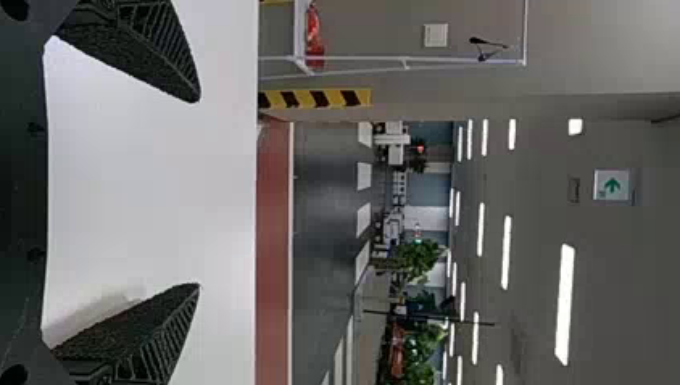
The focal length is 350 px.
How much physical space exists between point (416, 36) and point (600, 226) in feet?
8.125

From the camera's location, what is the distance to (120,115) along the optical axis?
0.320 m

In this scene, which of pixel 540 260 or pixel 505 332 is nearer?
pixel 540 260

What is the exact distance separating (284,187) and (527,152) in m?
3.887

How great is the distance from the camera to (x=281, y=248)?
3.111 metres

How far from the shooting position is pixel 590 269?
3.198m

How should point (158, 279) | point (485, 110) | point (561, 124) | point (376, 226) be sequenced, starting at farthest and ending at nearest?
1. point (376, 226)
2. point (561, 124)
3. point (485, 110)
4. point (158, 279)

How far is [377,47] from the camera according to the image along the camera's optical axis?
201.0 centimetres

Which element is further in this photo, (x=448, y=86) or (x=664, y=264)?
(x=664, y=264)

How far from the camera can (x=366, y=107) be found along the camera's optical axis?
2186mm

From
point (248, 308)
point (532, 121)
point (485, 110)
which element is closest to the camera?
point (248, 308)

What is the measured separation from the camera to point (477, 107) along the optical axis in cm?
212.9

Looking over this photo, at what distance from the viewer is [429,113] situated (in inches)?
94.05

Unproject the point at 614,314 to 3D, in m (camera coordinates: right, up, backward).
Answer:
(2.221, -0.991, -2.792)

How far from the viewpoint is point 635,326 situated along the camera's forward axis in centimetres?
253.5

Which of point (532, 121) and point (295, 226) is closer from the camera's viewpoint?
point (295, 226)

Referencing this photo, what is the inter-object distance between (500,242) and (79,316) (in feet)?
23.463

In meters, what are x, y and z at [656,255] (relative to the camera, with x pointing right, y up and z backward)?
(2.143, -0.426, -2.339)

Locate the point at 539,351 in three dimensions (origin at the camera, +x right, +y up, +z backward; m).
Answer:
(2.508, -2.014, -4.360)

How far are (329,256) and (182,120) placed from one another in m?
4.455

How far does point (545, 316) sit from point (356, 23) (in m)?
4.116

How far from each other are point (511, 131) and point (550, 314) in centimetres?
311.1

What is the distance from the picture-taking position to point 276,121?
2.889m
